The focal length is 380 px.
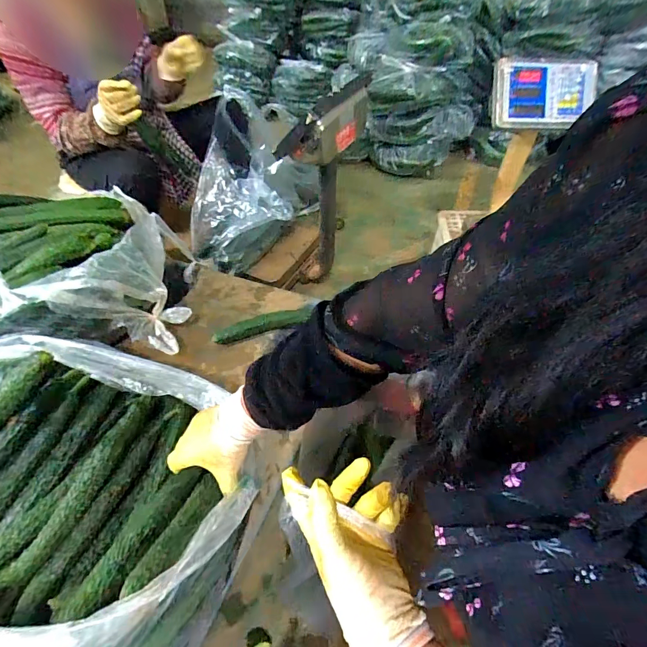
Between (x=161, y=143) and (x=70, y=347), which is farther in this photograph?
(x=161, y=143)

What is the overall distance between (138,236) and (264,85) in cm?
181.8

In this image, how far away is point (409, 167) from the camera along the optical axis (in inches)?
68.55

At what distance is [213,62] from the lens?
2.00 meters

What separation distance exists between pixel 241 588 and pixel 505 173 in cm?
119.5

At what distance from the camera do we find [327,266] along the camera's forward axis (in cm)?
120.0

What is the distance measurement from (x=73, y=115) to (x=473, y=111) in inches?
65.27

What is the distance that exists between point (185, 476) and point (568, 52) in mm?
2012

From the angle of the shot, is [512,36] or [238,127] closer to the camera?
[238,127]

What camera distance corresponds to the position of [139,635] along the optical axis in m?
0.38

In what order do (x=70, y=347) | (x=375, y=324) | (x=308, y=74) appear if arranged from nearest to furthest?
(x=375, y=324) < (x=70, y=347) < (x=308, y=74)

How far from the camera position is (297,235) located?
49.02 inches

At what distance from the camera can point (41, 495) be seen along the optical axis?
469 mm

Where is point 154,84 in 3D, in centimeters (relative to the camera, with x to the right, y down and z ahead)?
(-51.9, -73.6, 116.6)

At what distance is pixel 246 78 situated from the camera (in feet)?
7.00

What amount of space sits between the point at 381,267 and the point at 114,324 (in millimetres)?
862

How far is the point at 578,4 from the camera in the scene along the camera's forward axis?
4.975ft

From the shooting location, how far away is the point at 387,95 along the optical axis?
162.7cm

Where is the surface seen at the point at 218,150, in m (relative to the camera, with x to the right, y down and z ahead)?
(-0.302, -0.499, 1.090)

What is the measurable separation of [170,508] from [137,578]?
3.25 inches

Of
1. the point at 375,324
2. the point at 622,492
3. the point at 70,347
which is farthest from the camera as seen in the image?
the point at 70,347

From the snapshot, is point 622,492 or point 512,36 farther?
point 512,36

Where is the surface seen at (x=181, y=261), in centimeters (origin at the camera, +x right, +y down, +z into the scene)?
(-35.6, -15.5, 95.0)
